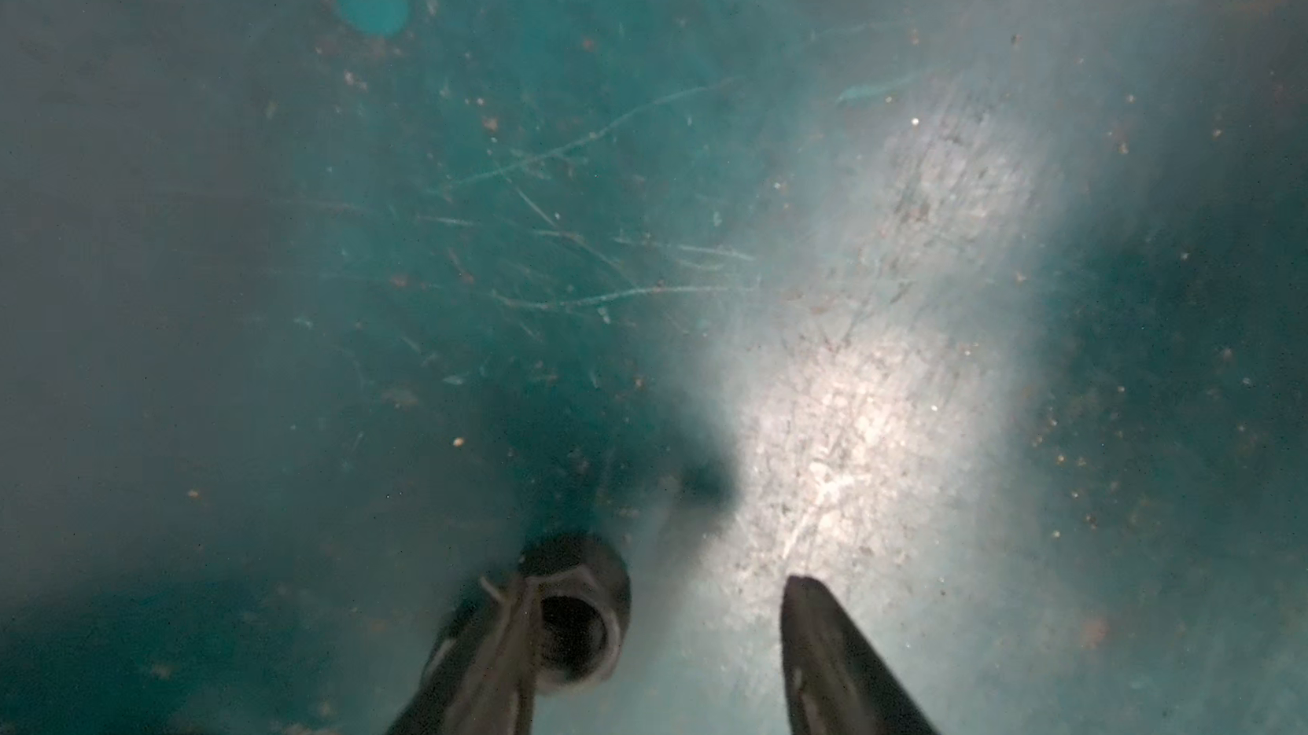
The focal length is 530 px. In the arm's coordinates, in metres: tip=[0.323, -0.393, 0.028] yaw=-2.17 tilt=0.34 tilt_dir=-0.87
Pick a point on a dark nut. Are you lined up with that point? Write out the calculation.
Dark nut: at (579, 619)
Where the gripper would land: (656, 559)
Gap right in the image ≈ -0.016 m
Gap up in the image ≈ -0.009 m
Image right, in the arm's axes = (cos(yaw), sin(yaw)) = (cos(-2.17), sin(-2.17)) = (-0.564, -0.826)
Image up, in the arm's axes = (-sin(yaw), cos(yaw)) = (0.826, -0.564)
Move = gap right · image right + gap up · image up = -0.016 · (-0.564, -0.826) + (-0.009) · (0.826, -0.564) = (0.002, 0.018) m
New position = tip + move = (0.323, -0.393) + (0.002, 0.018) = (0.325, -0.375) m
Length of the move = √(0.002² + 0.018²) = 0.018 m
Lined up (within 0.02 m)? 0.018 < 0.02, so yes
